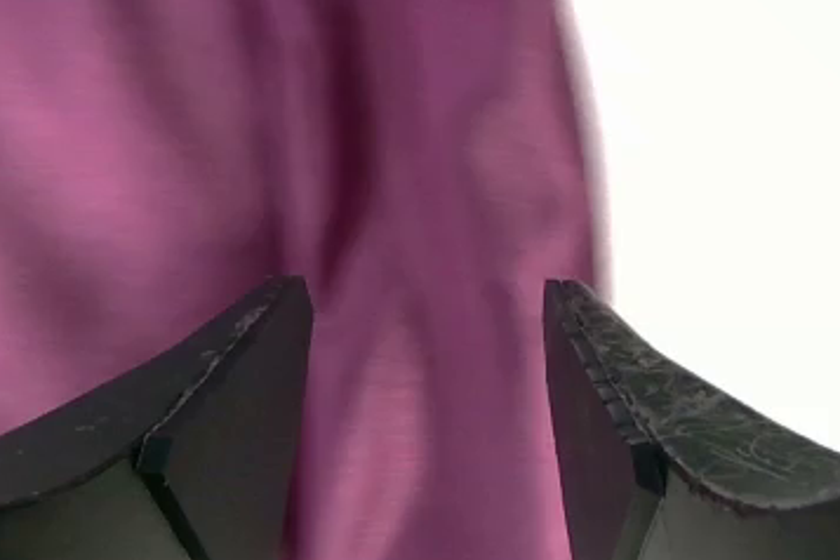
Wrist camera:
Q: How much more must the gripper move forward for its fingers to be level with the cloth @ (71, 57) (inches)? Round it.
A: 2 inches.
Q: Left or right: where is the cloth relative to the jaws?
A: Left.
